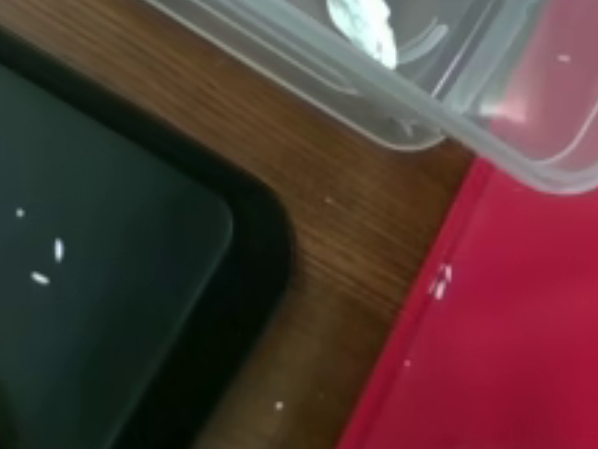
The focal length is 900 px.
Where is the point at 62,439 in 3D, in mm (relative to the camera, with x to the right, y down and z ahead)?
(-75, 67, 297)

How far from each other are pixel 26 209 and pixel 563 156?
0.16 meters

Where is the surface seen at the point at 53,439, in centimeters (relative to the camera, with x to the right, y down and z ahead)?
(-7.7, 6.7, 29.6)

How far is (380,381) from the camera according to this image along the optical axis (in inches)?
12.74

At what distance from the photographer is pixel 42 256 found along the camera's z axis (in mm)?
284

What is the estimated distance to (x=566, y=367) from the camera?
1.122 ft

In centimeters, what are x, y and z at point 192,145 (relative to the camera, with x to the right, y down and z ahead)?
(-3.4, -2.6, 29.1)

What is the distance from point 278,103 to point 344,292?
70 mm

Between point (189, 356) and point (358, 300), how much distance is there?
0.200ft

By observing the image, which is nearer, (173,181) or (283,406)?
(173,181)

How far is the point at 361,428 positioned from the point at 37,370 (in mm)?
112

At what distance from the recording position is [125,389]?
0.985 ft

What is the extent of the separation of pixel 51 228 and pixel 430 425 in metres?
0.15

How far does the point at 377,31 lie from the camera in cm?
28.2

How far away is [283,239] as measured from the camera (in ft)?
1.00

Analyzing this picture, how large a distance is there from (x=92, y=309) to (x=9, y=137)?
0.197 ft

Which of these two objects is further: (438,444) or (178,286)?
(438,444)

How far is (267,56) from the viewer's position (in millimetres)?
291

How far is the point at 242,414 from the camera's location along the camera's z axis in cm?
31.4

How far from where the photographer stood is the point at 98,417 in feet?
0.98
